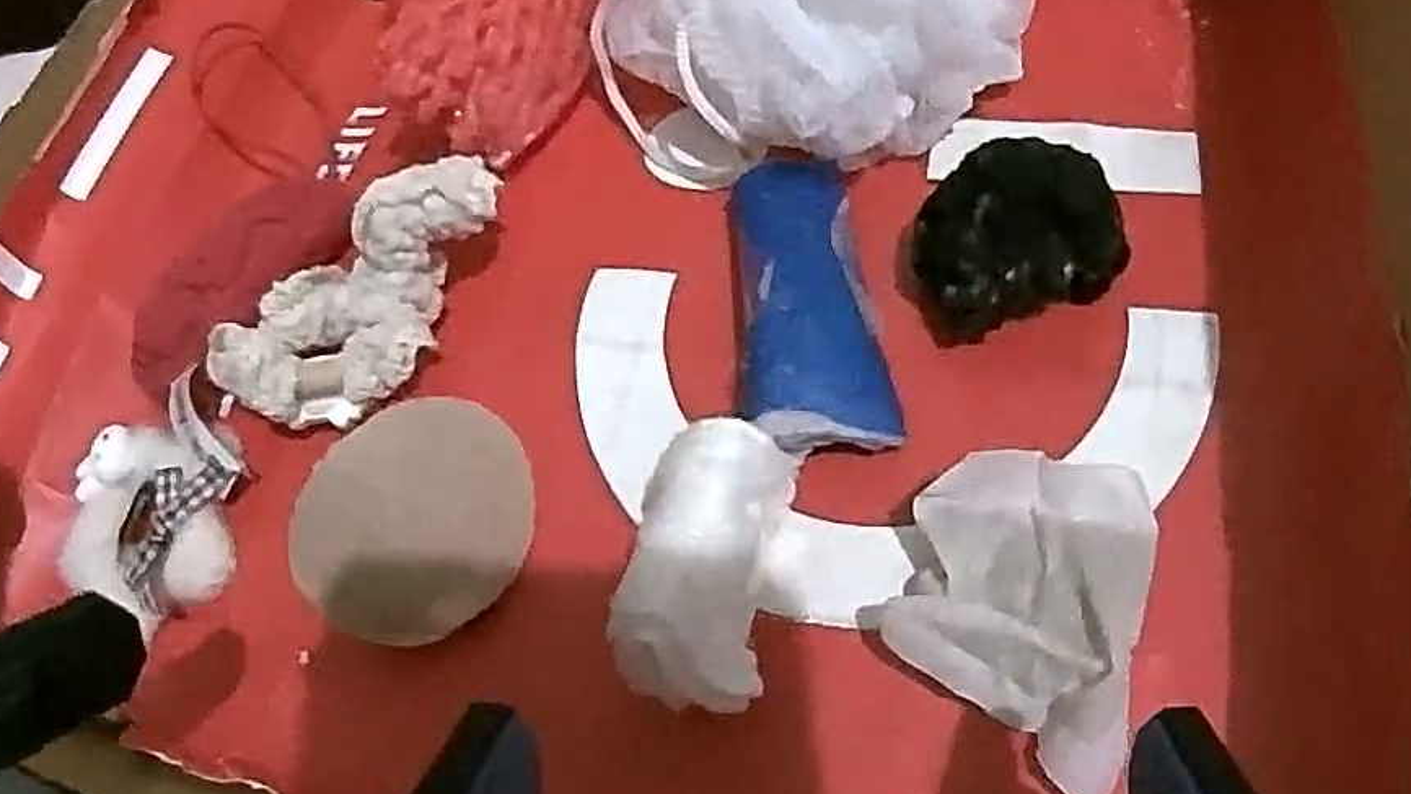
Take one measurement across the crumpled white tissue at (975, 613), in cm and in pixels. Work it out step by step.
Physical size: about 4.2 cm
Endpoints: (886, 599), (1138, 640)
Size in the image = sqrt((1138 - 886)^2 + (640 - 599)^2) = 255 px
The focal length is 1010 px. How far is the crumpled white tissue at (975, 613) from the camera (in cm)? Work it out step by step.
Depth = focal length * physical size / size in the image = 1010 * 4.2 / 255 = 16.6 cm
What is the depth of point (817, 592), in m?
0.183
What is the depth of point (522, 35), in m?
0.224
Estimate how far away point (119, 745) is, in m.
0.169
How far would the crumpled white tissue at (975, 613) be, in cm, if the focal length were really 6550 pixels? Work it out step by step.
Depth = focal length * physical size / size in the image = 6550 * 4.2 / 255 = 107.9 cm
